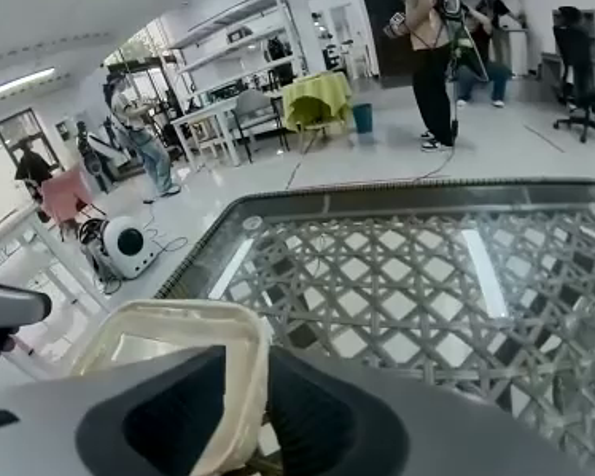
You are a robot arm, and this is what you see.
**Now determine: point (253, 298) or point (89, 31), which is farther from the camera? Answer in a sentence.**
As for point (253, 298) and point (89, 31), the farther away is point (89, 31).

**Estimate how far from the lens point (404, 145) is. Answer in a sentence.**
From the viewpoint of this photo, point (404, 145) is 2.02 meters away.

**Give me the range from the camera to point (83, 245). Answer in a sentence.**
Along the camera's viewing axis, point (83, 245) is 1.21 meters out.

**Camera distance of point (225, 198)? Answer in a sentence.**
From the viewpoint of this photo, point (225, 198) is 2.02 meters away.

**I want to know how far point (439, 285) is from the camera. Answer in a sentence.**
In camera coordinates, point (439, 285) has a depth of 0.22 meters.

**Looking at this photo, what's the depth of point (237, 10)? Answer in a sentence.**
The depth of point (237, 10) is 2.18 meters.

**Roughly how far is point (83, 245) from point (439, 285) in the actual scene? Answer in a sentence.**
A straight line from point (83, 245) to point (439, 285) would be 1.85 meters long.

